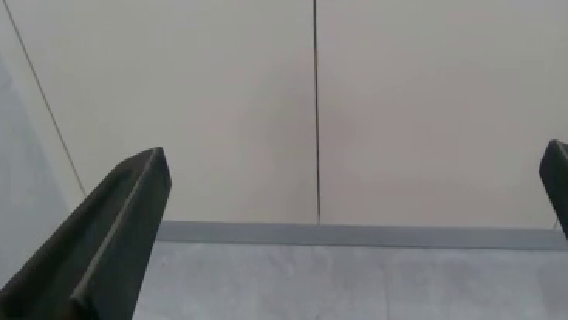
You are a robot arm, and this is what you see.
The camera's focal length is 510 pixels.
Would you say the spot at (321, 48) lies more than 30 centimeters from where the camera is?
yep
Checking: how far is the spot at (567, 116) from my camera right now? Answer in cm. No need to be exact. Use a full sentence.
The camera is separated from the spot at (567, 116) by 72 centimeters.
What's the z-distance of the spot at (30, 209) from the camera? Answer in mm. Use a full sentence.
The spot at (30, 209) sits 833 millimeters from the camera.
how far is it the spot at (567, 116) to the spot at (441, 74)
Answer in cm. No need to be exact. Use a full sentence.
The 3D distance between the spot at (567, 116) and the spot at (441, 74) comes to 21 centimeters.
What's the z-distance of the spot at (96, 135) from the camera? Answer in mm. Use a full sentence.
The range from the camera to the spot at (96, 135) is 838 millimeters.
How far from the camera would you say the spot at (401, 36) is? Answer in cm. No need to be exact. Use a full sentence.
In this image, the depth of the spot at (401, 36) is roughly 67 centimeters.
